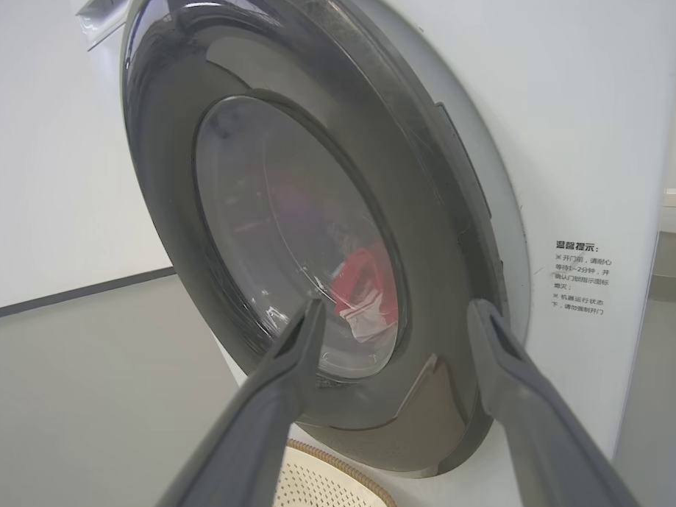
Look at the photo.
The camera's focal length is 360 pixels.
Compute the depth of the door seen at (430, 230) in camera coordinates. Roughly 18.2 cm from the viewpoint.
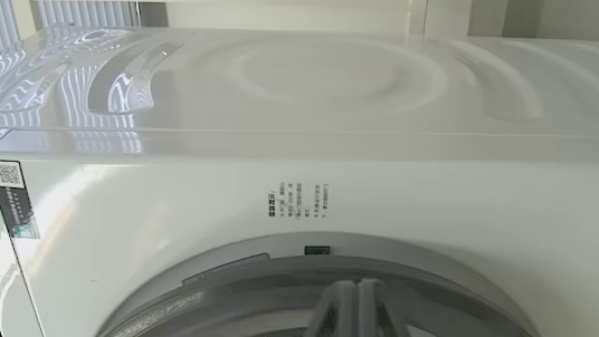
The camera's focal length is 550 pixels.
Compute the depth of point (126, 334) in camera coordinates. Roughly 40.7 cm from the viewpoint.
